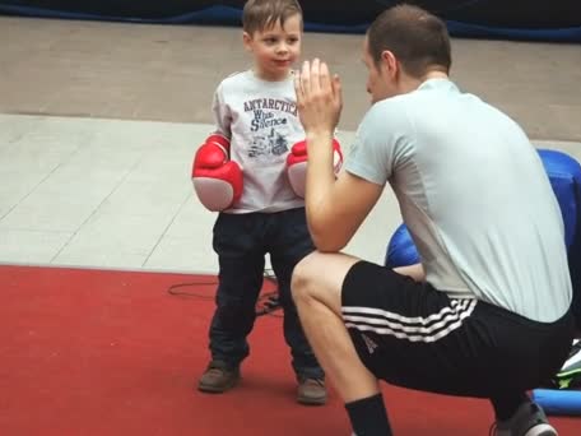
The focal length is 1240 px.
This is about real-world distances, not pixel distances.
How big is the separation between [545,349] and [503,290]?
20 cm

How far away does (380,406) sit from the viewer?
3214 millimetres

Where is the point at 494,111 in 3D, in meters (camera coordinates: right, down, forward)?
(0.52, -0.27, 3.18)

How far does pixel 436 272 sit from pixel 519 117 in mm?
4987

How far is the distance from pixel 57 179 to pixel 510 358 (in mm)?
3666

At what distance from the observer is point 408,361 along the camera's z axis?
3.16m

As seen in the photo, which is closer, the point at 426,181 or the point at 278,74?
the point at 426,181

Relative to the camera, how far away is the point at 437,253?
3.13 metres

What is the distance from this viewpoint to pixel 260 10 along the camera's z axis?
374cm

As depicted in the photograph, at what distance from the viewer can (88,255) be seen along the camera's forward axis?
5.17m

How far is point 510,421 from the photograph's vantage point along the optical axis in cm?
339

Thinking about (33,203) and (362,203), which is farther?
(33,203)

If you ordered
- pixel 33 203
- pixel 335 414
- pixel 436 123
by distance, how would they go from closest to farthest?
1. pixel 436 123
2. pixel 335 414
3. pixel 33 203

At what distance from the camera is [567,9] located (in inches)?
424

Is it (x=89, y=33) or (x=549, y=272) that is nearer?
(x=549, y=272)

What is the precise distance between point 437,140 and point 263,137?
874 mm

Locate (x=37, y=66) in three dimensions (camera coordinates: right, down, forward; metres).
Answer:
(-1.83, -1.09, 9.04)

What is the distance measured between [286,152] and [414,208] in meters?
0.75

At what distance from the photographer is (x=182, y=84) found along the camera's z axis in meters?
8.67

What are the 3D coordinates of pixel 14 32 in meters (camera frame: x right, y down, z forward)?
(-2.29, -1.54, 10.36)

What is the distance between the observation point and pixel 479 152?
120 inches

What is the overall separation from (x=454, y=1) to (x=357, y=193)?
26.0ft

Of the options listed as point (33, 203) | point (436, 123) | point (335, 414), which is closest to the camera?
point (436, 123)
